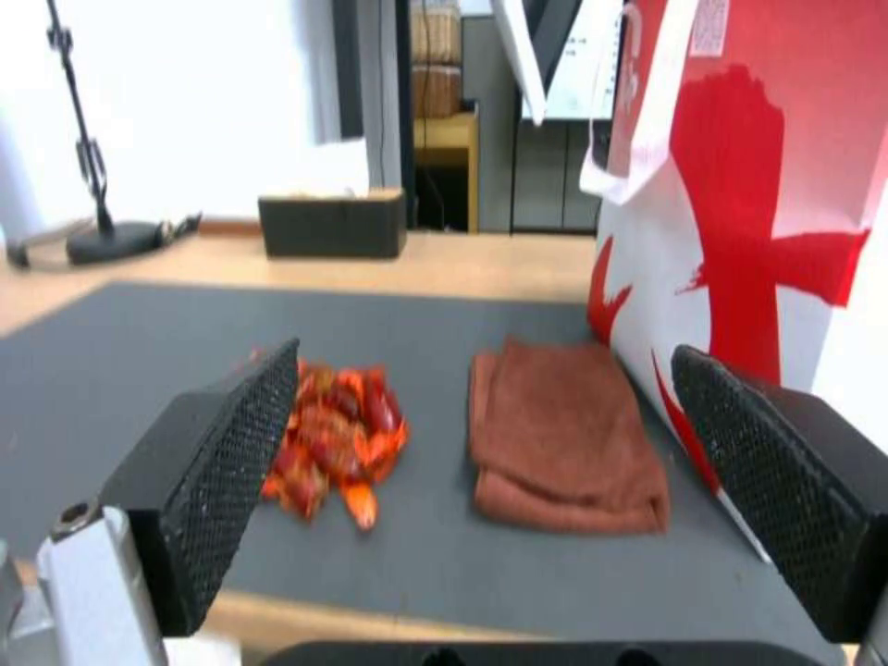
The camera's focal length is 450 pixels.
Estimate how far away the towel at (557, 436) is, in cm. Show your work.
True size ≈ 13.9 cm
Opposite edges: (469, 436), (646, 436)
Size in pixels = 646 - 469 = 177 px
Depth = focal length · true size / size in pixels = 450 · 13.9 / 177 = 35.3 cm
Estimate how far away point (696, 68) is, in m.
0.29
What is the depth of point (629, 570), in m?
0.28
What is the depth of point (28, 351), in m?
0.52
